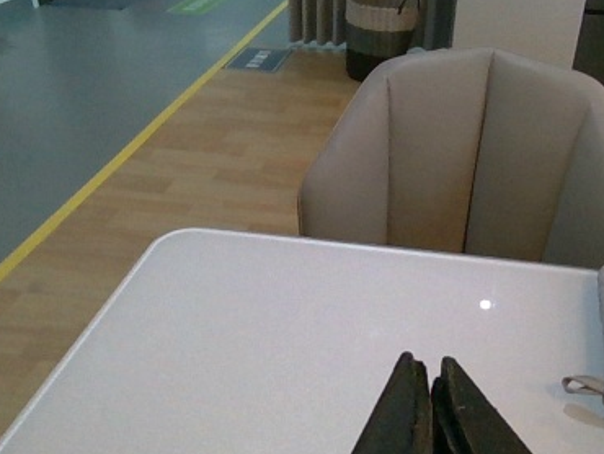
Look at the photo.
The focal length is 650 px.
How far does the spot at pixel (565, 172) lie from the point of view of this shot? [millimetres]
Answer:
796 millimetres
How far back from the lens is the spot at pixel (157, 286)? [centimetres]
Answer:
73.8 centimetres
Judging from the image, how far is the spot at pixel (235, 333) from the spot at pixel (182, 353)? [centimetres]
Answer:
5.6 centimetres
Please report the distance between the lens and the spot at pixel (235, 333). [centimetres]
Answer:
66.0 centimetres
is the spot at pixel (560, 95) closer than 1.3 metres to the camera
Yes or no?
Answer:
yes
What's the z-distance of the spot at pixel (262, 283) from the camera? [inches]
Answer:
29.2 inches
